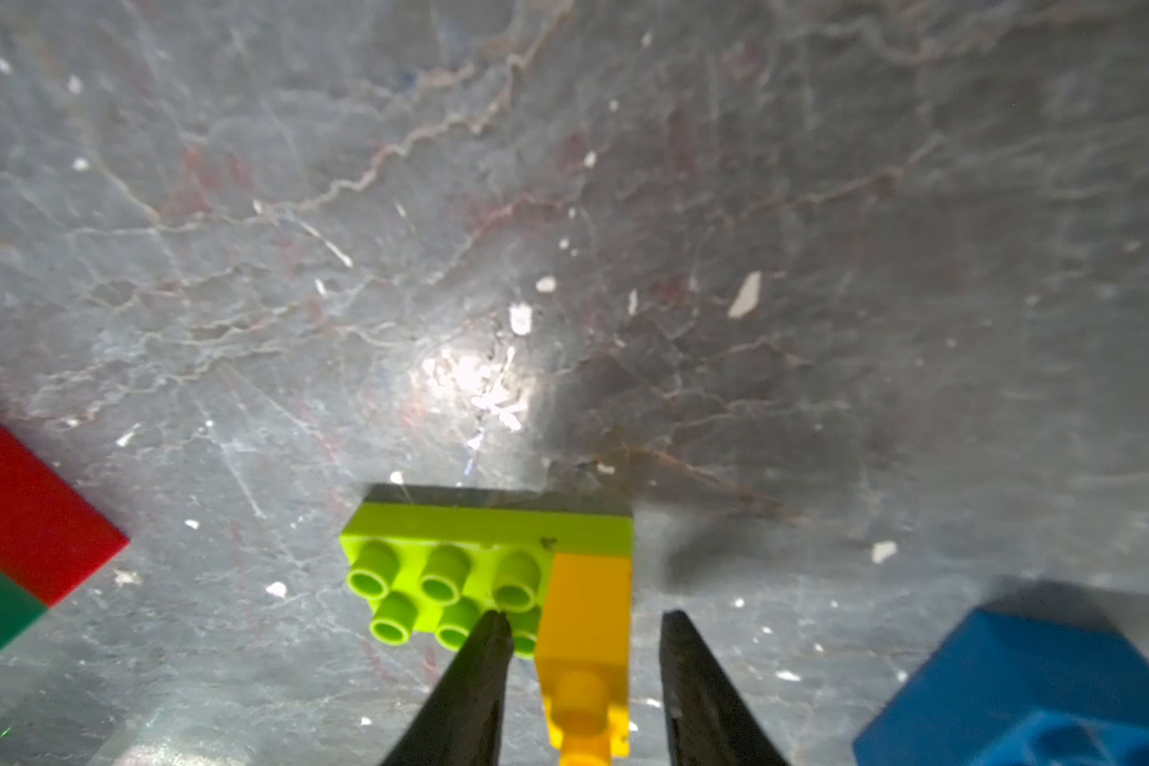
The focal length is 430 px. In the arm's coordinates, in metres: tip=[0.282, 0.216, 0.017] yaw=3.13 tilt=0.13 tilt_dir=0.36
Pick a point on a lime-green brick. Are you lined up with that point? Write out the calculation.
Lime-green brick: at (440, 565)
Spot straight below the gripper: (594, 629)
Error right in the picture: about -0.032 m
Error up in the picture: about 0.016 m
Picture right, in the arm's axes = (cos(yaw), sin(yaw)) = (cos(3.13), sin(3.13)) = (-1.000, 0.012)
Picture up, in the arm's axes = (-sin(yaw), cos(yaw)) = (-0.012, -1.000)
Move = error right * picture right + error up * picture up = -0.032 * (-1.000, 0.012) + 0.016 * (-0.012, -1.000) = (0.032, -0.016) m
New position = tip + move = (0.282, 0.216) + (0.032, -0.016) = (0.314, 0.200) m
Length of the move = sqrt(0.032^2 + (-0.016)^2) = 0.036 m
Lined up (within 0.02 m)? 0.036 >= 0.02, so no
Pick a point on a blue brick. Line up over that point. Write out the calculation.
Blue brick: at (1028, 692)
Spot straight below the gripper: (594, 629)
Error right in the picture: about 0.084 m
Error up in the picture: about 0.004 m
Picture right, in the arm's axes = (cos(yaw), sin(yaw)) = (cos(3.13), sin(3.13)) = (-1.000, 0.012)
Picture up, in the arm's axes = (-sin(yaw), cos(yaw)) = (-0.012, -1.000)
Move = error right * picture right + error up * picture up = 0.084 * (-1.000, 0.012) + 0.004 * (-0.012, -1.000) = (-0.084, -0.003) m
New position = tip + move = (0.282, 0.216) + (-0.084, -0.003) = (0.198, 0.213) m
Length of the move = sqrt((-0.084)^2 + (-0.003)^2) = 0.084 m
Lined up already (within 0.02 m)? 0.084 >= 0.02, so no
